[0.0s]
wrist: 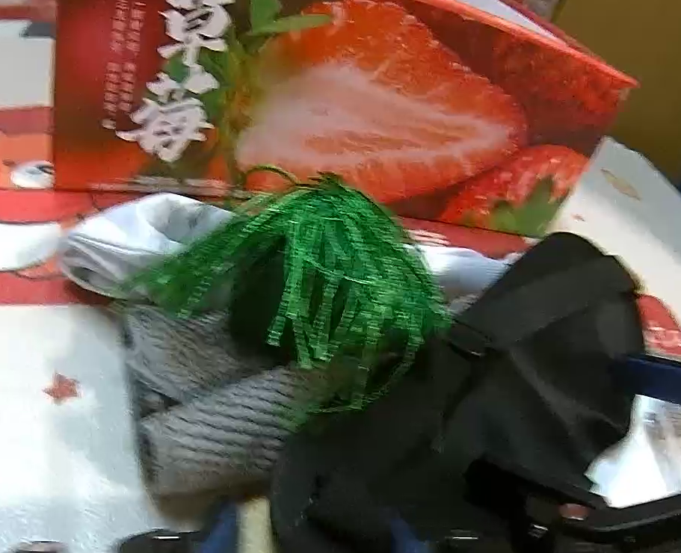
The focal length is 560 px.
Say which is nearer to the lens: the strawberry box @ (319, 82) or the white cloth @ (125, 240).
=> white cloth
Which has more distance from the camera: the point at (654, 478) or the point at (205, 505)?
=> point at (654, 478)
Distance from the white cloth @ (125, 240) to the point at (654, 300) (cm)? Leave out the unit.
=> 35.5
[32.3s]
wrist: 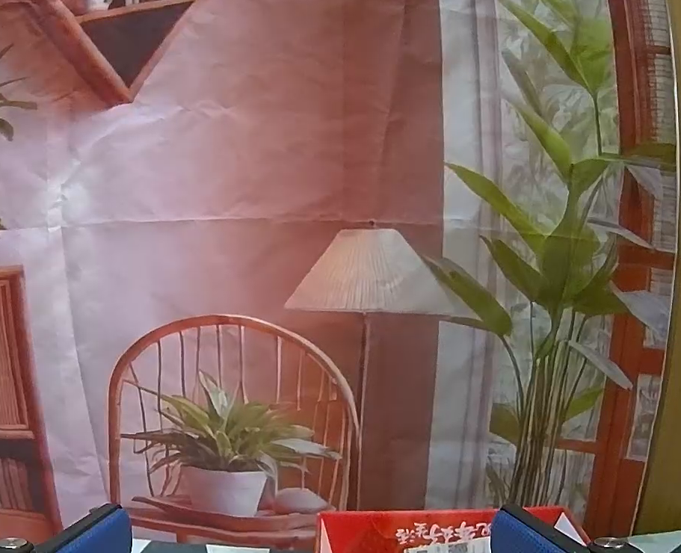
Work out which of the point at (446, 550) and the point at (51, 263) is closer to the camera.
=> point at (446, 550)
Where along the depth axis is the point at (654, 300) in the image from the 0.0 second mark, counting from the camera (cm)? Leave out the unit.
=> 36.6
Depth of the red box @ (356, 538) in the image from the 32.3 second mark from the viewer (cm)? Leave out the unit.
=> 60.0
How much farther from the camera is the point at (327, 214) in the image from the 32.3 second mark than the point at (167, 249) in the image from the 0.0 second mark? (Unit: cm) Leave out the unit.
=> 60.9
